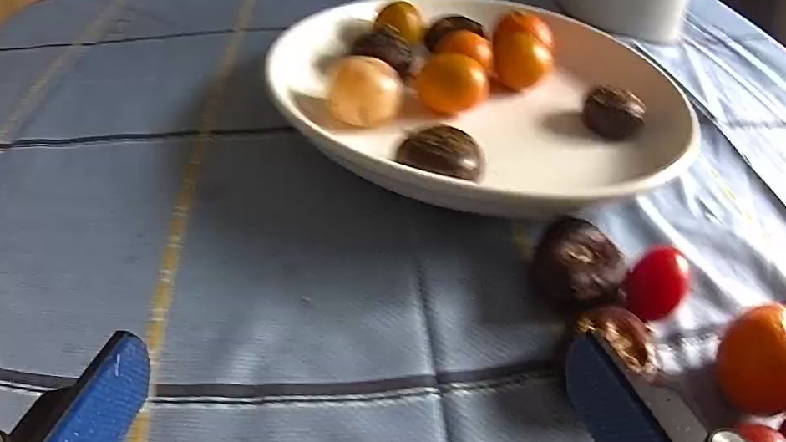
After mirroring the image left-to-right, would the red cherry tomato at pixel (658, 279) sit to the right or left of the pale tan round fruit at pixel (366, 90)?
left
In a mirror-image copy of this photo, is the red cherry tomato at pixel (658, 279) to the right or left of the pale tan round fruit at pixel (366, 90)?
left
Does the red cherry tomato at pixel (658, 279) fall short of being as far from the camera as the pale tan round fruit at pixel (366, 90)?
yes
